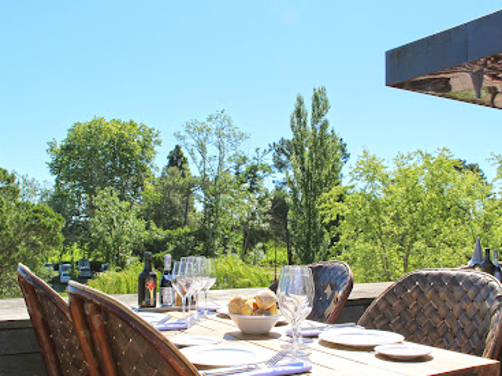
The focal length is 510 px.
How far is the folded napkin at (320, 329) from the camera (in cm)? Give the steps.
Edge pixels: (284, 334), (361, 327)
Actual size ≈ 24.2 cm
Size in pixels = √((361 − 284)² + (334 − 327)²) = 77 px
Distance = focal length × actual size / size in pixels = 510 × 24.2 / 77 = 160.3 cm
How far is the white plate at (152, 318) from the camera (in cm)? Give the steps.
Edge pixels: (135, 313), (169, 317)
Actual size ≈ 11.8 cm
Size in pixels = √((169 − 135)² + (317 − 313)²) = 34 px
Distance = focal length × actual size / size in pixels = 510 × 11.8 / 34 = 177.0 cm
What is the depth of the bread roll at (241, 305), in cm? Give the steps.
Edge pixels: (227, 308), (255, 308)
Actual size ≈ 8.3 cm
Size in pixels = 255 − 227 = 28 px
Distance = focal length × actual size / size in pixels = 510 × 8.3 / 28 = 151.2 cm
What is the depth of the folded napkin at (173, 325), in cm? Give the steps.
Edge pixels: (154, 326), (188, 325)
Actual size ≈ 10.7 cm
Size in pixels = √((188 − 154)² + (326 − 325)²) = 34 px
Distance = focal length × actual size / size in pixels = 510 × 10.7 / 34 = 160.5 cm
